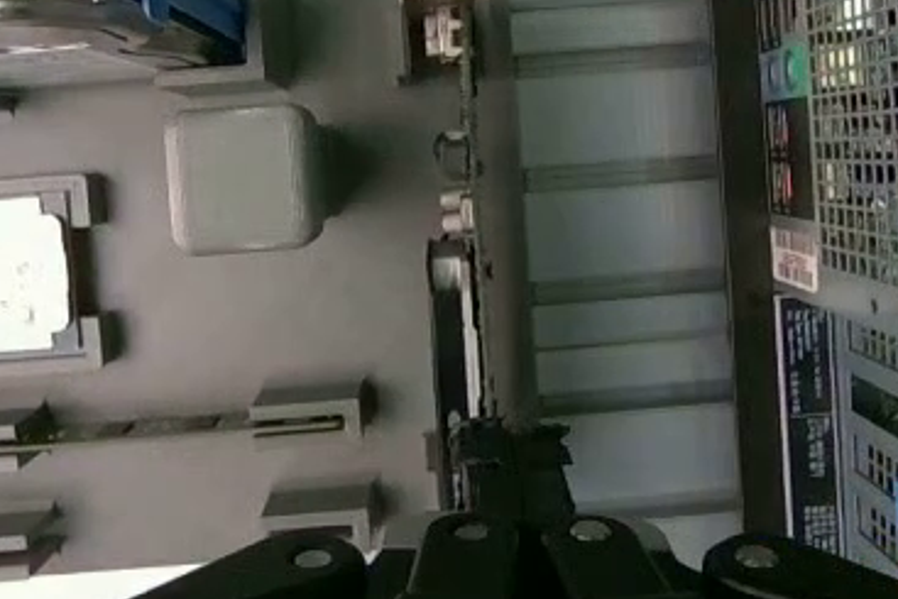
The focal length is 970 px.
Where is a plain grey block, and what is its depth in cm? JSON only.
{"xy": [245, 165], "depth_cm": 18.9}
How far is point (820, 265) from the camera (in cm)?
27.9
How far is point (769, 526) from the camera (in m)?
0.323
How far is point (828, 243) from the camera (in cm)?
27.1
